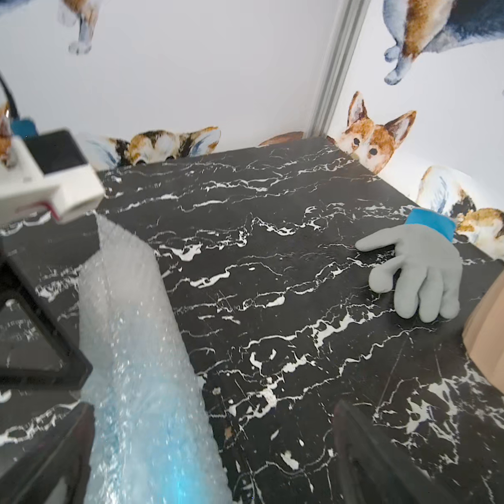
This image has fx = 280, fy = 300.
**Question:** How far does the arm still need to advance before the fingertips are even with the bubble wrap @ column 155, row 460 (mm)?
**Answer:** about 41 mm

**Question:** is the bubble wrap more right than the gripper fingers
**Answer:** no

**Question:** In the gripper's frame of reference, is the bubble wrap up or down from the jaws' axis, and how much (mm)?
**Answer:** down by 96 mm

